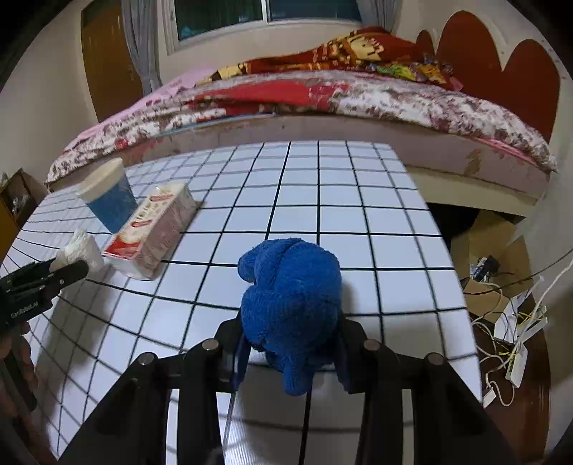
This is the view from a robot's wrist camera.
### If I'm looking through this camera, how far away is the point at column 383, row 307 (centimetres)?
13.9 cm.

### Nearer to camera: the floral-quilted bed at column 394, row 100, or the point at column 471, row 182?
The floral-quilted bed at column 394, row 100.

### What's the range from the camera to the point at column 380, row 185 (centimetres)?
23.5 cm.

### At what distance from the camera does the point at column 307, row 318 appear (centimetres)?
7.9 cm.

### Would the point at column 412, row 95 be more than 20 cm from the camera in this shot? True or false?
True.

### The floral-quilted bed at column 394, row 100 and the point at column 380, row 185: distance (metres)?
0.252 m.

